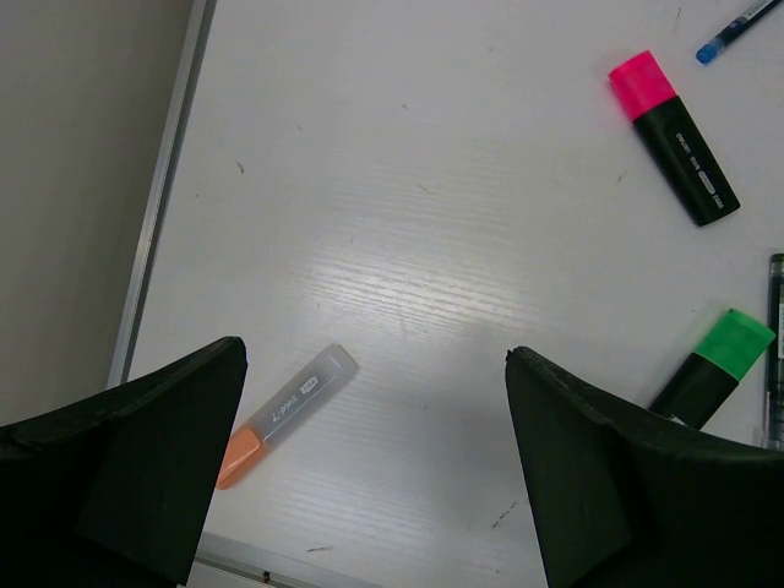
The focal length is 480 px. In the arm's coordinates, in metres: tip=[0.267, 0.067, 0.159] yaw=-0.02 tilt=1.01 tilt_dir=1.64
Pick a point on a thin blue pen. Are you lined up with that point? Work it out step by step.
Thin blue pen: pixel (706, 49)
Going straight down, the gripper lands at: (420, 354)
Offset right in the image ≈ 0.169 m
Offset up in the image ≈ 0.176 m
Image right, in the arm's axes = (cos(yaw), sin(yaw)) = (cos(-0.02), sin(-0.02)) = (1.000, -0.020)
Image up, in the arm's axes = (-sin(yaw), cos(yaw)) = (0.020, 1.000)
Move = offset right × image right + offset up × image up = 0.169 × (1.000, -0.020) + 0.176 × (0.020, 1.000) = (0.173, 0.173) m
New position = tip + move = (0.267, 0.067) + (0.173, 0.173) = (0.440, 0.240) m
Distance to move = √(0.173² + 0.173²) = 0.245 m
Lined up (within 0.02 m)? 0.245 ≥ 0.02, so no
